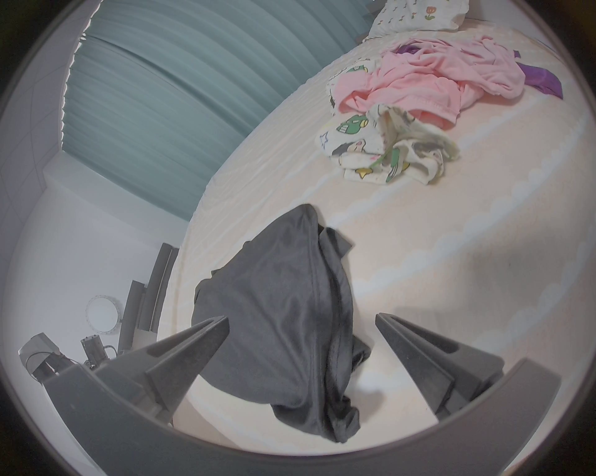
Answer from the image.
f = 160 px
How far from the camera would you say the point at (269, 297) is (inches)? It's about 6.6 inches away.
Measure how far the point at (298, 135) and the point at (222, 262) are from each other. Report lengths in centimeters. The distance is about 36.0 centimeters.
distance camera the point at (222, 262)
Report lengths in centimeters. The depth is 34.1 centimeters.
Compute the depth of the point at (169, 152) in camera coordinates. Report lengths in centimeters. That's 132.8 centimeters.
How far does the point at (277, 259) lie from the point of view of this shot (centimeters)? Looks like 18.7 centimeters.
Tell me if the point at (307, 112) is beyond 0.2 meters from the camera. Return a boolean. True
